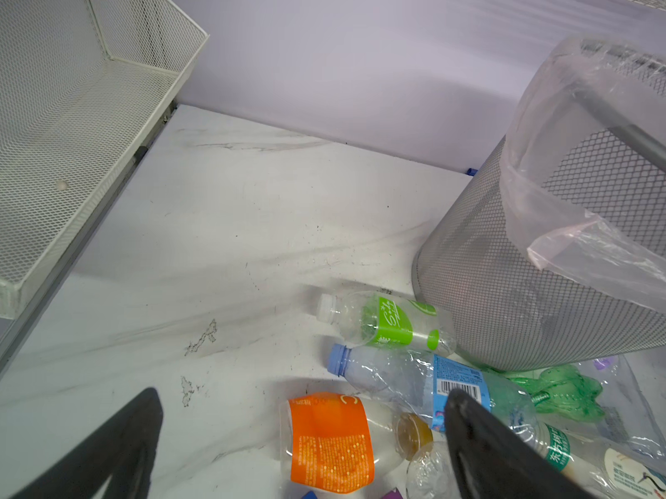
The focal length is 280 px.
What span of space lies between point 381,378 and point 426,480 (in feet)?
0.286

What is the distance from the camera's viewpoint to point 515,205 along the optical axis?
0.248m

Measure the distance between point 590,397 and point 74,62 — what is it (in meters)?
0.683

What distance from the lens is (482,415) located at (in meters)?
0.084

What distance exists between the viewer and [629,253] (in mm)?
206

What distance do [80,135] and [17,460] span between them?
289 millimetres

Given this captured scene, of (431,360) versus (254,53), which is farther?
(254,53)

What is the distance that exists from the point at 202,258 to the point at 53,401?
0.650 feet

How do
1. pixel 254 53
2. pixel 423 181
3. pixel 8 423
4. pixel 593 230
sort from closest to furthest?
pixel 593 230 < pixel 8 423 < pixel 254 53 < pixel 423 181

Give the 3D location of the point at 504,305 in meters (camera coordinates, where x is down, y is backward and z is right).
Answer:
(0.057, -0.328, 0.185)

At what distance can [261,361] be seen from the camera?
0.324 metres

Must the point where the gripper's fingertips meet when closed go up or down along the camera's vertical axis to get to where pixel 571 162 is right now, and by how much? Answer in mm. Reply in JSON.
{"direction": "up", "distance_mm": 108}

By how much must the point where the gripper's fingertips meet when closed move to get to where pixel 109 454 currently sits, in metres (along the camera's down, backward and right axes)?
(-0.002, 0.029, -0.045)

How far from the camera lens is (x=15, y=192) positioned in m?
0.219

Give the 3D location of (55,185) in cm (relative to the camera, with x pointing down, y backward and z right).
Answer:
(-5.4, -22.9, -25.1)

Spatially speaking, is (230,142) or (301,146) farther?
(301,146)

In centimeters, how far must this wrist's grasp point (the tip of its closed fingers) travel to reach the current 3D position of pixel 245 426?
24.1

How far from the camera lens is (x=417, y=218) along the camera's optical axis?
52.2 centimetres

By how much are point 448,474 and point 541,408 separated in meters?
0.167

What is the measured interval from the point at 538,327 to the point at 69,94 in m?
0.562

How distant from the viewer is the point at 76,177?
0.237 metres

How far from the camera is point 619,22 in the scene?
459mm

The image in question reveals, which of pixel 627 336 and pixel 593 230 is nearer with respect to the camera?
pixel 593 230

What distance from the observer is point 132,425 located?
0.243ft

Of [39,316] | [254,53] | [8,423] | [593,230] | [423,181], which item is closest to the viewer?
[593,230]

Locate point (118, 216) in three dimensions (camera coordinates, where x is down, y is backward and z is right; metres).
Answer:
(-0.043, -0.367, -0.302)

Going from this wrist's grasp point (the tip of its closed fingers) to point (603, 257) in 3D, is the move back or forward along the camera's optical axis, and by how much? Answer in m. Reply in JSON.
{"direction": "forward", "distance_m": 0.118}
